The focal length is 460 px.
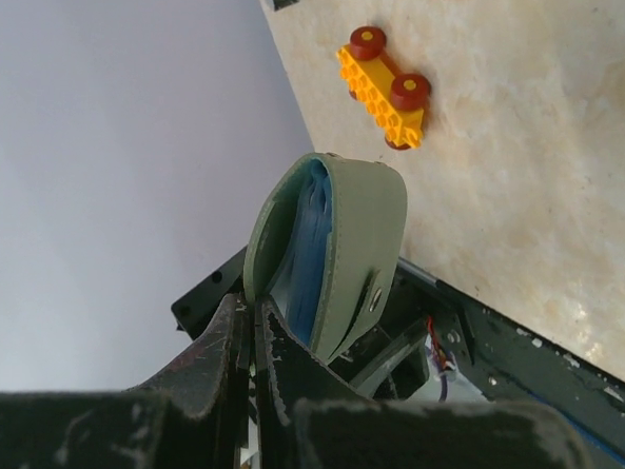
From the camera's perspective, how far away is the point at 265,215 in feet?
0.453

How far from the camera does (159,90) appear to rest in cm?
70.7

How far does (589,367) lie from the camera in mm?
314

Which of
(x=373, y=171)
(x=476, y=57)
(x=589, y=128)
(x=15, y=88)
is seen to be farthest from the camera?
(x=15, y=88)

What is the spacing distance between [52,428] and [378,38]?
1.276 feet

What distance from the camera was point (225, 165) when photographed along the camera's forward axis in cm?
75.8

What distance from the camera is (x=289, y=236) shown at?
145 millimetres

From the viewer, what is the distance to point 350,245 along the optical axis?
0.141m

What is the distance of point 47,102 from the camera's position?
2.191 feet

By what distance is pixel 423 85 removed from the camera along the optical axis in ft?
1.127

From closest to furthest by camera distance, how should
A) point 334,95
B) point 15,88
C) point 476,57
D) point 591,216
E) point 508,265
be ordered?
point 591,216 < point 476,57 < point 508,265 < point 334,95 < point 15,88

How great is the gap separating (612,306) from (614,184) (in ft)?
0.251

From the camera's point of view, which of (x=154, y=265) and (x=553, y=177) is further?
(x=154, y=265)

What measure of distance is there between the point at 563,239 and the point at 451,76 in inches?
4.97

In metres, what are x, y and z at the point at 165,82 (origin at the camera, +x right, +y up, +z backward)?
(-0.235, 0.243, -0.708)

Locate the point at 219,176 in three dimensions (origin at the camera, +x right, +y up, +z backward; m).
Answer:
(-0.158, 0.098, -0.760)

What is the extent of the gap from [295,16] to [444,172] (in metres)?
0.301

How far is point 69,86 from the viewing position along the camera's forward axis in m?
0.671

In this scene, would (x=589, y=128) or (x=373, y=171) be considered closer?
(x=373, y=171)

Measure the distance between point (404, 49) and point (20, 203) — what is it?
639 mm

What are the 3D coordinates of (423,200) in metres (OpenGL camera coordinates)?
(0.102, 0.032, -0.442)

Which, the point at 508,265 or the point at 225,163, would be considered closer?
the point at 508,265

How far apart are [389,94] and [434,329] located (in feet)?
0.934
